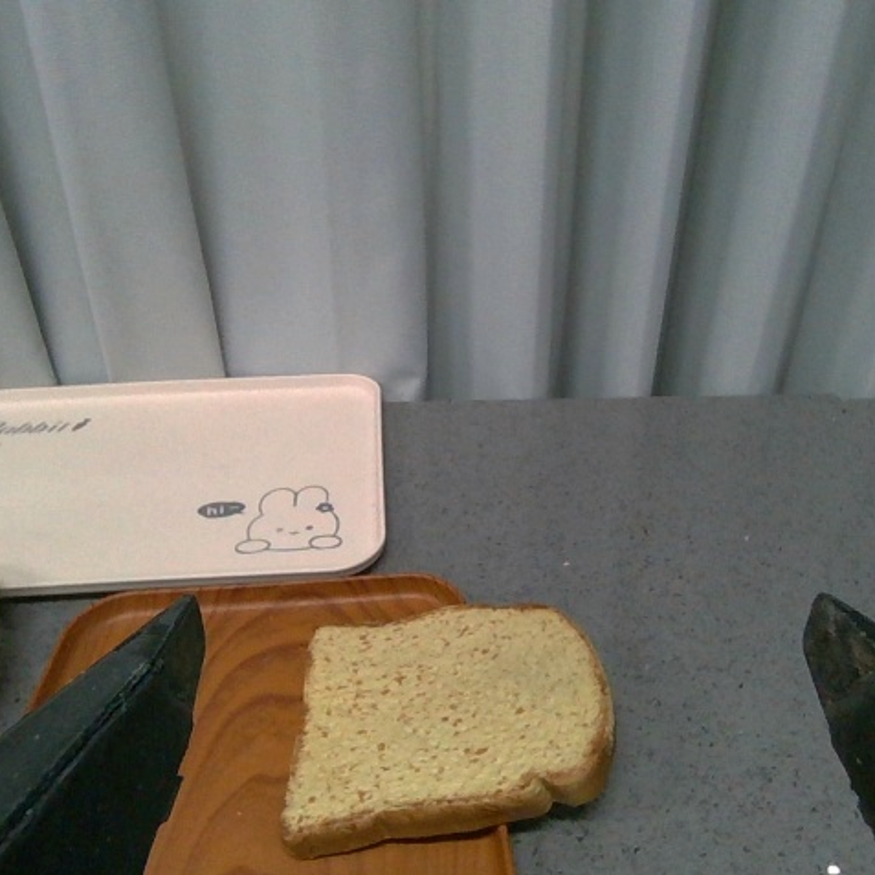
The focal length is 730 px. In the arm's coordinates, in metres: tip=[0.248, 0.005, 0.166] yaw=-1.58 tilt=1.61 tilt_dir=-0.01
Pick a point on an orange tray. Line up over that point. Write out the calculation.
Orange tray: pixel (222, 833)
Spot straight below the gripper: below the image
Gap right in the image ≈ -0.103 m
Gap up in the image ≈ 0.118 m
Image right, in the arm's axes = (cos(yaw), sin(yaw)) = (cos(-1.58), sin(-1.58)) = (-0.009, -1.000)
Image up, in the arm's axes = (-sin(yaw), cos(yaw)) = (1.000, -0.009)
Move = gap right × image right + gap up × image up = -0.103 × (-0.009, -1.000) + 0.118 × (1.000, -0.009) = (0.119, 0.102) m
Target = tip + move = (0.248, 0.005) + (0.119, 0.102) = (0.367, 0.107) m
Distance to move = √(0.119² + 0.102²) = 0.157 m
Lined up already (within 0.02 m)? 0.157 ≥ 0.02, so no
